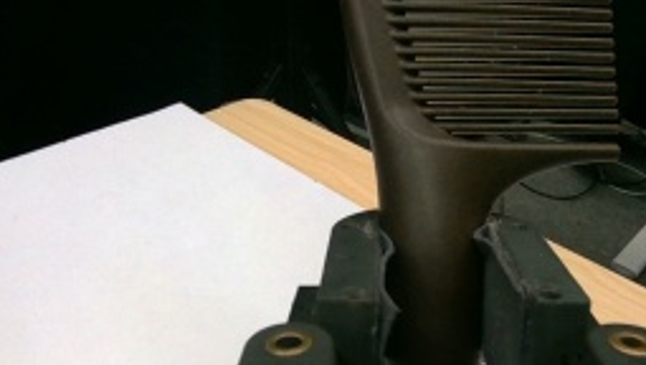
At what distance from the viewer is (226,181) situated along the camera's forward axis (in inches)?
18.71

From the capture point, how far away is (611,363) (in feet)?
0.194

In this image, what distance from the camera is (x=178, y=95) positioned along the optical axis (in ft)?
4.965

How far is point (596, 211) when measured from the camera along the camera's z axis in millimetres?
1574

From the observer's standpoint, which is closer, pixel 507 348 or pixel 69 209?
pixel 507 348

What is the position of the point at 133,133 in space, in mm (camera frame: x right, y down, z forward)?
(-175, -45, 539)

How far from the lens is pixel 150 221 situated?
16.86 inches

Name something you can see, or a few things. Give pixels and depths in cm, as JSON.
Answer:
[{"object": "brown comb", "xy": [444, 150], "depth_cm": 9.0}]

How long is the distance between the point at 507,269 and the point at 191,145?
0.470m

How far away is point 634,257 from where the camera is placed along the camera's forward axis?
134.3 centimetres

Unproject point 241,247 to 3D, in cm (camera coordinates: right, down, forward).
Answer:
(-5.7, 4.7, 40.4)

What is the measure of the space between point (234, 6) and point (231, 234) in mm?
1244

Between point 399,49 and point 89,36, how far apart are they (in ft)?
4.359

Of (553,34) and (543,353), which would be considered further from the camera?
(553,34)

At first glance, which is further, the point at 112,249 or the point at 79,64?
the point at 79,64

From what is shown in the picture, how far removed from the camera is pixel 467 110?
0.307 feet

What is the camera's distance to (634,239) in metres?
1.406

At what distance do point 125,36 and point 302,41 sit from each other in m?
0.445
